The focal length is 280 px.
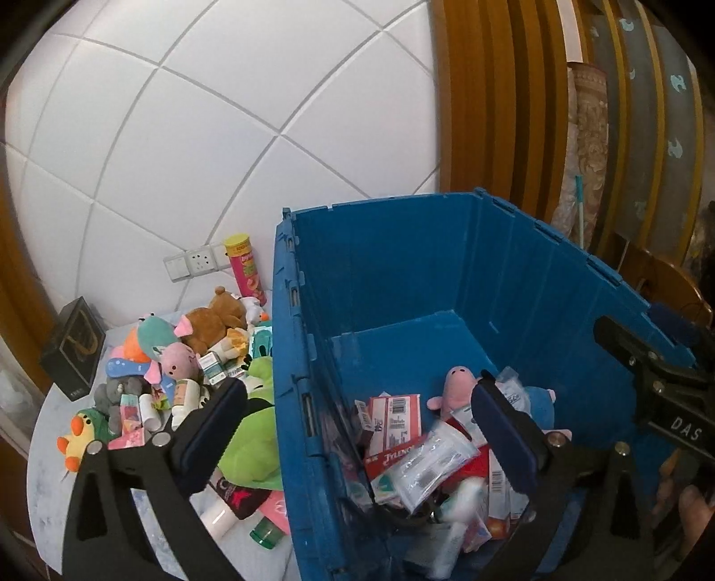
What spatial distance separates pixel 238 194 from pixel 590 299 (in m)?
0.791

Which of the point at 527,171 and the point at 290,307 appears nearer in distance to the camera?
the point at 290,307

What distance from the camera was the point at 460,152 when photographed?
0.623 meters

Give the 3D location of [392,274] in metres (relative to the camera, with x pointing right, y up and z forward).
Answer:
(0.075, 0.059, 0.577)

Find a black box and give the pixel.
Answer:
(73,348)

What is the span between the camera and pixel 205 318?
21.90 inches

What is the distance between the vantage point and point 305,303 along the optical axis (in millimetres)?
260

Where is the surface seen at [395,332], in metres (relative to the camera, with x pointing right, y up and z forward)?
(0.088, -0.068, 0.627)

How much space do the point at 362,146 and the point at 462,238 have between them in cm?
37.1

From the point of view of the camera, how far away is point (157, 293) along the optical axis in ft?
2.358

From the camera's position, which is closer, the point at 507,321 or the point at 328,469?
the point at 328,469

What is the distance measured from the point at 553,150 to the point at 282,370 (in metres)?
0.994

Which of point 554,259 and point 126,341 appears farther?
point 126,341

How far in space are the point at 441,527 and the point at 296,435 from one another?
0.773ft

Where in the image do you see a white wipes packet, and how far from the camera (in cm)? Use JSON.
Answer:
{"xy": [428, 469], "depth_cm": 27.4}

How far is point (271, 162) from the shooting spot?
0.625 meters

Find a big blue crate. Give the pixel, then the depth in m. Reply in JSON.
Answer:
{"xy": [402, 268], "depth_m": 0.575}

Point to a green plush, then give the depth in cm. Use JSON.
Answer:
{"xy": [255, 438], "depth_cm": 26.6}

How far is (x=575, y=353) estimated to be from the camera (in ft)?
1.014

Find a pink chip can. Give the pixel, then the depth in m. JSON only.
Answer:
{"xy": [246, 272], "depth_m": 0.662}

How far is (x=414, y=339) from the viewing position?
0.603 meters

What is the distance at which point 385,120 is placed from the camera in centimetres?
63.2
